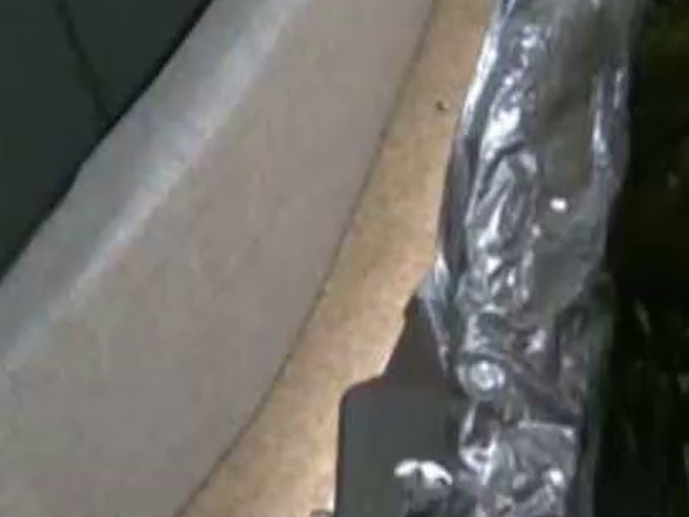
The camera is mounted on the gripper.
i need the depth for the point at [76, 150]
Answer in cm. Round it. Reply in plain English. 42 centimeters.
I'm trying to tell which is farther from the camera, the point at [132, 396] or the point at [410, 51]. Reply in plain English. The point at [410, 51] is farther.
From where the camera stands, is the point at [10, 469] or the point at [110, 506] closer? Reply in plain English. That's the point at [10, 469].
So how far away from us is the point at [240, 54] in this picture? Answer in cm. Round it. Reply in plain English. The point at [240, 54] sits about 47 centimeters away.
What's the distance from my viewpoint to the point at [101, 147]? Answer in cm. Round it. Reply in plain English. 43 centimeters.
